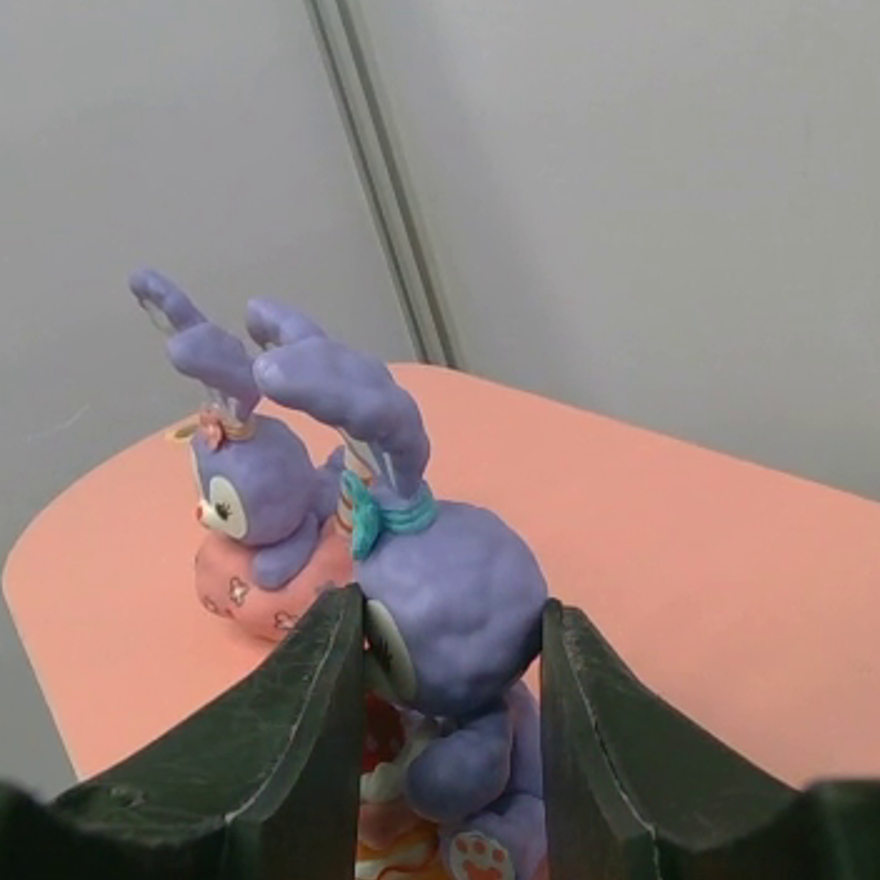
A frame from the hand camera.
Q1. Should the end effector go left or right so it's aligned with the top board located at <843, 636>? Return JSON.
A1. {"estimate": "right"}

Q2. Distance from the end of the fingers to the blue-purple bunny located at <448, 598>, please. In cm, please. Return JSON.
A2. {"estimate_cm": 1.6}

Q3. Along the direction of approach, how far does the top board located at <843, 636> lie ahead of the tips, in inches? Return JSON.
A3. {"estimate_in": 0.9}

